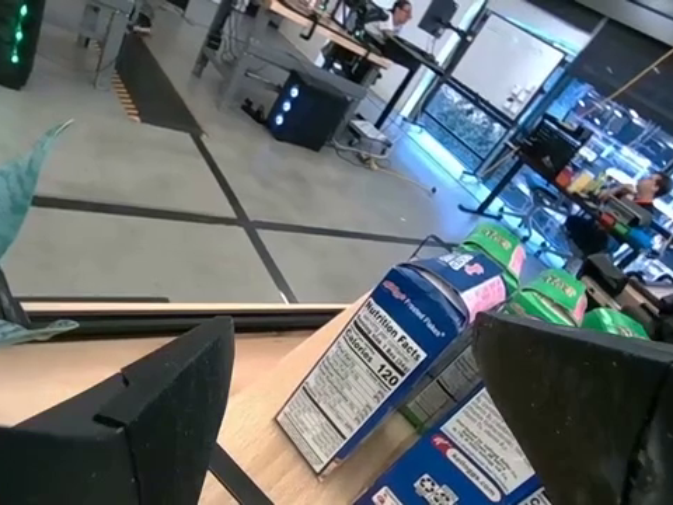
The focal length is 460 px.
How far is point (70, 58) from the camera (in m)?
2.420
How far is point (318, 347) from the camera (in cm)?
32.3
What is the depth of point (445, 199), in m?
3.402
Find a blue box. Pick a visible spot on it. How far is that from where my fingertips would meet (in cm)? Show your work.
Where the fingertips would meet: pixel (353, 335), depth ≈ 11.0 cm
Blue box: pixel (377, 371), depth ≈ 21.2 cm
Forward = object depth − fingertip depth = 21.2 − 11.0 = 10.2 cm
Right of the fingertips ≈ 2.1 cm
Down from the fingertips ≈ 3.5 cm
Straight-line distance = √(forward² + right² + down²) = √(10.2² + 2.1² + 3.5²) = 11.0 cm
